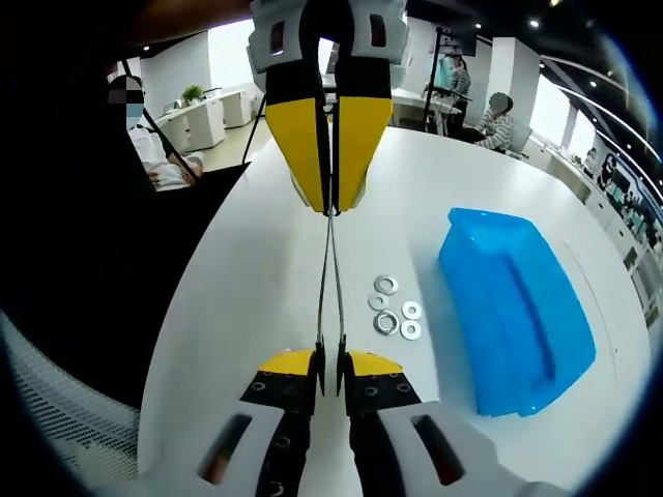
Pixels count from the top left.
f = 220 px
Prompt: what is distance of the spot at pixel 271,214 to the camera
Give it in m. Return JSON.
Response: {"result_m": 0.23}

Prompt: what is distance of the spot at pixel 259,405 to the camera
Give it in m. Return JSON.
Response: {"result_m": 0.05}

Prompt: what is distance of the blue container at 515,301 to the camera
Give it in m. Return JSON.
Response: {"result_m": 0.15}

